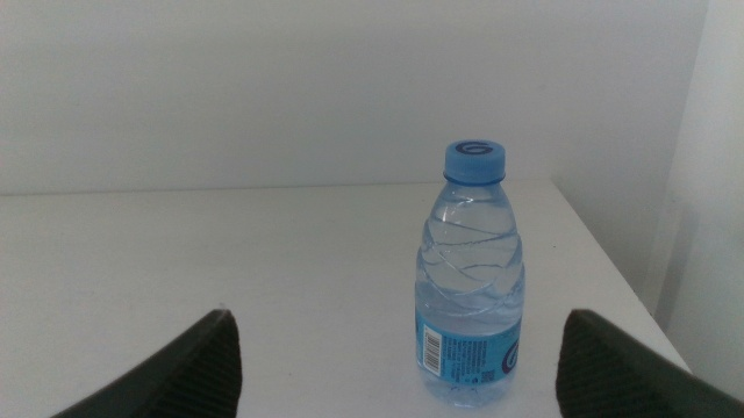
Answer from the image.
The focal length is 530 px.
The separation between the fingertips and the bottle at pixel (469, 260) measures 0.16 meters.
